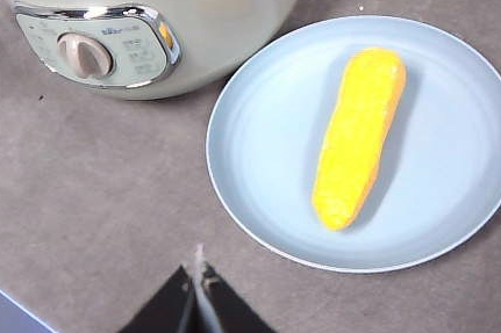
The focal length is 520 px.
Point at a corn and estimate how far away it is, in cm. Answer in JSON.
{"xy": [356, 136], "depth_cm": 33.5}
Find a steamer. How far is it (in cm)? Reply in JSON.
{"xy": [210, 2], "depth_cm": 34.9}
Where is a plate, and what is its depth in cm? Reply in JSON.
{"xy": [466, 131], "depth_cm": 35.1}
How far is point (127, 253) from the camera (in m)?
0.380
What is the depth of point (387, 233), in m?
0.334
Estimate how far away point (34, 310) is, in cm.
37.8
